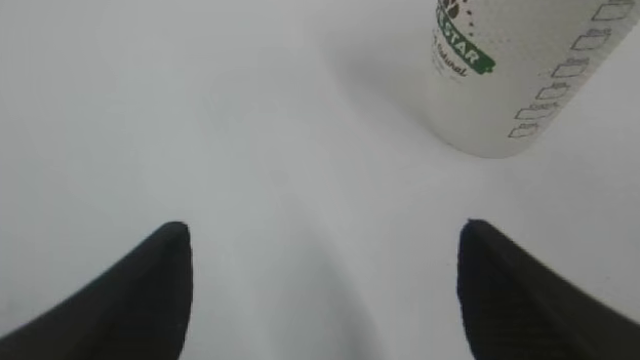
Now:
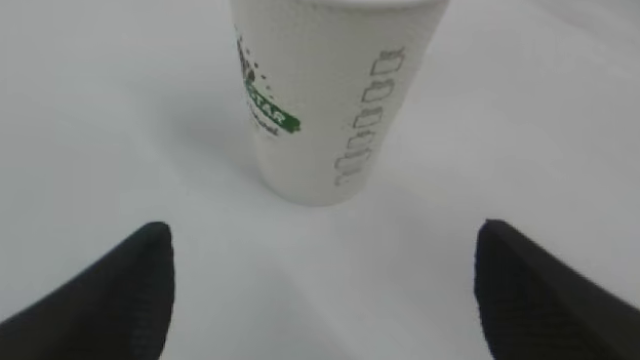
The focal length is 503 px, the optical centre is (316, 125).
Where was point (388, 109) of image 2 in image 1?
[593, 62]
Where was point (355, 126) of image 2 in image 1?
[553, 75]
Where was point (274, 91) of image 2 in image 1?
[476, 28]
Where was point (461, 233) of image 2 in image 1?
[635, 210]
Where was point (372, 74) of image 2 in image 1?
[593, 20]
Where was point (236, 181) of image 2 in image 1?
[402, 119]
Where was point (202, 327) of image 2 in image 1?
[366, 242]
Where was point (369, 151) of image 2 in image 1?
[555, 106]
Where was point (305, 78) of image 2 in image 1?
[518, 16]
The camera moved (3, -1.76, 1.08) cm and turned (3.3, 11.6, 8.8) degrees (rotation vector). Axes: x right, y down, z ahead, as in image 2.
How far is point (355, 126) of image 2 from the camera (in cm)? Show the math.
Match in image 1: (553, 75)
Lens distortion: small
Without the rotation = (553, 75) rotated by (-3.3, -11.6, -8.8) degrees = (430, 81)
Shift in x = 430 - 355 = 75 px
Pixels from centre = 430 - 316 = 114 px
Depth = (focal length * move right - pixels from centre * move ahead) / shift = (503 * 3 - 114 * 1.08) / 75 = (1509 - 123.12) / 75 = 1385.88 / 75 = 18.5 cm
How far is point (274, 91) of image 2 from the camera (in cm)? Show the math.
Match in image 1: (476, 28)
Lens distortion: small
Without the rotation = (476, 28) rotated by (-3.3, -11.6, -8.8) degrees = (355, 46)
Shift in x = 355 - 274 = 81 px
Pixels from centre = 355 - 316 = 39 px
Depth = (focal length * move right - pixels from centre * move ahead) / shift = (503 * 3 - 39 * 1.08) / 81 = (1509 - 42.12) / 81 = 1466.88 / 81 = 18.1 cm
